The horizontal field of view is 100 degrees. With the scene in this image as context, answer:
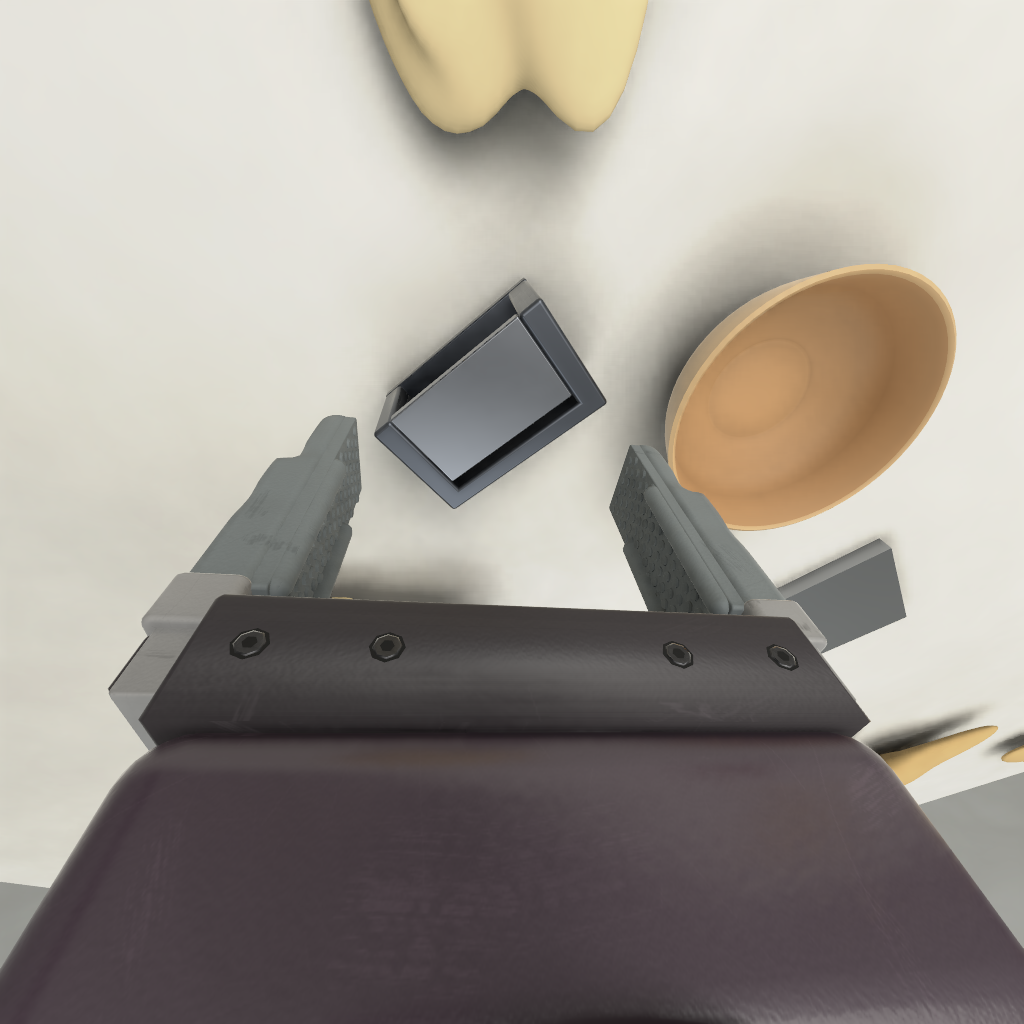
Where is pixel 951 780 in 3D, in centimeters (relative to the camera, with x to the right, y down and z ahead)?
(79.2, 48.4, 77.4)

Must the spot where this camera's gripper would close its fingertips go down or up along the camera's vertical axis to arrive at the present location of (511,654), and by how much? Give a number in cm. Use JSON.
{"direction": "down", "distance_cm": 3.7}

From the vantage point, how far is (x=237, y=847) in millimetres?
39

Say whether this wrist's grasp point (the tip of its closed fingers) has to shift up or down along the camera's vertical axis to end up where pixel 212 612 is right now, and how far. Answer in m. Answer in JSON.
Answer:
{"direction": "down", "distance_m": 0.030}

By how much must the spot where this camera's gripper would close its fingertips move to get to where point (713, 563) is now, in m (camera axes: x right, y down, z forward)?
(0.054, 0.028, -0.050)

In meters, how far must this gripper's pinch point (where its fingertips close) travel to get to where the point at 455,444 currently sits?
0.068

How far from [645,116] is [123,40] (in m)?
0.208

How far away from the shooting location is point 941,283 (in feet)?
0.813

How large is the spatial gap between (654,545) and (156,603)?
0.115 m

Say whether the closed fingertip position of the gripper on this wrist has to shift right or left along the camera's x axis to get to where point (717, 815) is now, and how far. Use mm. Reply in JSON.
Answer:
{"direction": "right", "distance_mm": 29}

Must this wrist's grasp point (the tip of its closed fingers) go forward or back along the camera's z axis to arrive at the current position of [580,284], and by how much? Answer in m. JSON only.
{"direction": "forward", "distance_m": 0.075}

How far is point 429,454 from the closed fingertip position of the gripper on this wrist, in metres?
0.074

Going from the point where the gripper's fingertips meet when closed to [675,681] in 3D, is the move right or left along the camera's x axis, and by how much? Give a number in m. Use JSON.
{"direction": "right", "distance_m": 0.030}

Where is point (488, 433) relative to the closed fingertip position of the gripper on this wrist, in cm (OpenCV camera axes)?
(-0.5, -2.3, 6.1)

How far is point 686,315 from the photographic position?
243 millimetres

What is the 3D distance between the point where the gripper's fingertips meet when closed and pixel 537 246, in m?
0.134

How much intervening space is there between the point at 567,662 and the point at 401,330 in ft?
0.718

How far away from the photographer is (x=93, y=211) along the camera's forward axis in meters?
0.190

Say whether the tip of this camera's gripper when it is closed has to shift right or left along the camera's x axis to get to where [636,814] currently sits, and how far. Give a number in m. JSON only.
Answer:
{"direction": "right", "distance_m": 0.020}

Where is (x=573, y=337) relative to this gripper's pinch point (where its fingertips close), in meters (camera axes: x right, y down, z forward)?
(0.041, -0.083, 0.091)
